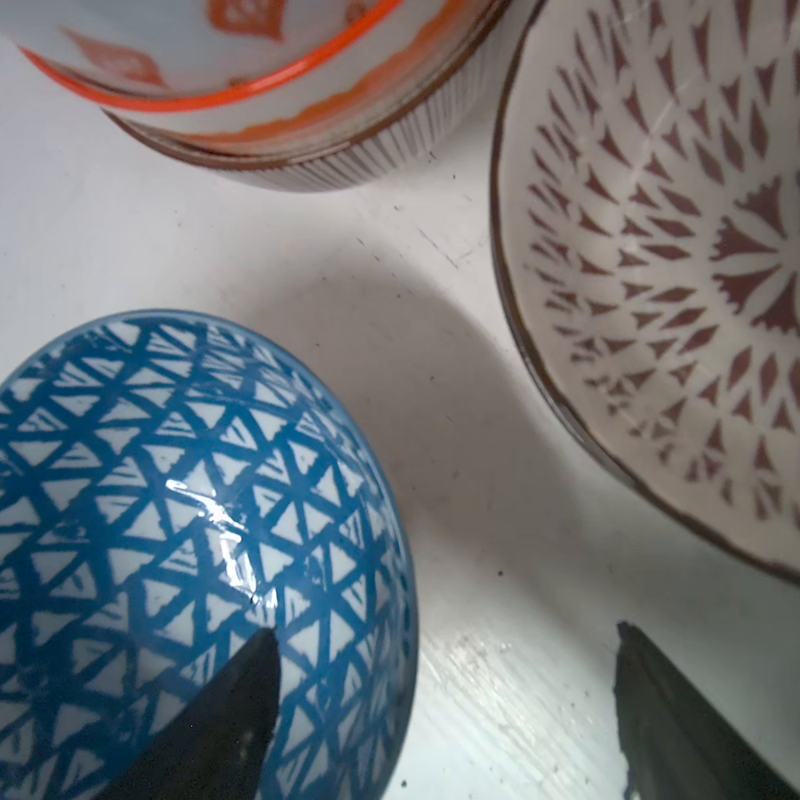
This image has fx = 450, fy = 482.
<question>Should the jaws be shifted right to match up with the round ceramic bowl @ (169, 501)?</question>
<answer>No.</answer>
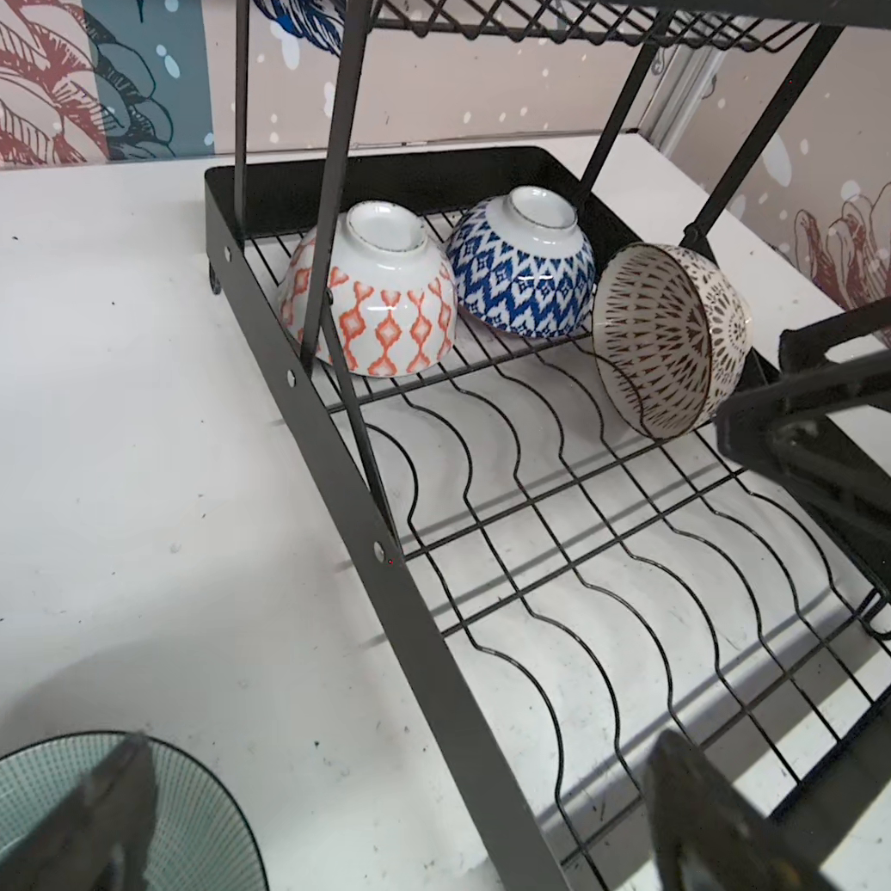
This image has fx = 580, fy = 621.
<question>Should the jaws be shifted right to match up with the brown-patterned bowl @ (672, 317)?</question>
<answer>Yes.</answer>
